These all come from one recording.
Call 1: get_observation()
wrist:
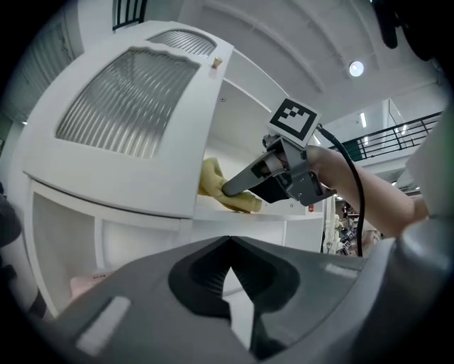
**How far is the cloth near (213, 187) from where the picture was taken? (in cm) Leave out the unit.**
18.9

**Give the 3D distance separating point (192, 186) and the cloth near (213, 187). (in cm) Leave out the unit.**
6.3

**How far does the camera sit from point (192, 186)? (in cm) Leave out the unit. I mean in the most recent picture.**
12.8

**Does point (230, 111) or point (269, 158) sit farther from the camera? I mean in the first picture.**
point (230, 111)

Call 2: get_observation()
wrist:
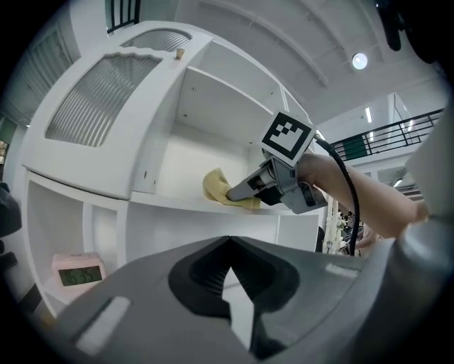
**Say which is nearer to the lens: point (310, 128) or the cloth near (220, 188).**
point (310, 128)

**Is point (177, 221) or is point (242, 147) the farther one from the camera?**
point (242, 147)

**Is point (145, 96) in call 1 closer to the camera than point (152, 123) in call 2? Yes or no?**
Yes.

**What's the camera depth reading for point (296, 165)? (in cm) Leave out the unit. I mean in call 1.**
12.3

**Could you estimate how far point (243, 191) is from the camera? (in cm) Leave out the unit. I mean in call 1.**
17.0

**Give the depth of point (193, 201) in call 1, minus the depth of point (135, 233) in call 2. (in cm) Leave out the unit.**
-16.9

